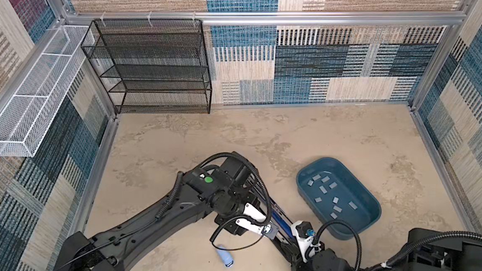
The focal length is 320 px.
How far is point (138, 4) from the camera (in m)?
0.946
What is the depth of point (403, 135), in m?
1.139
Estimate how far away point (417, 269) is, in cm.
48.3
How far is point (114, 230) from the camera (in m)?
0.470
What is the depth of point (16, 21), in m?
0.778
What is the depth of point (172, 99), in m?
1.238
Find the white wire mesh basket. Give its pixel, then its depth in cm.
(15, 131), 71.2 cm
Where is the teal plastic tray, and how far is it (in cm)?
(334, 192), 99.3 cm
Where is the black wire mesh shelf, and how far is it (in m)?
(146, 66), 1.123 m
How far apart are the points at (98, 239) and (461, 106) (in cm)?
107.1
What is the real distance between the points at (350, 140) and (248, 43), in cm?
49.1
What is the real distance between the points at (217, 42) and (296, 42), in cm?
26.7
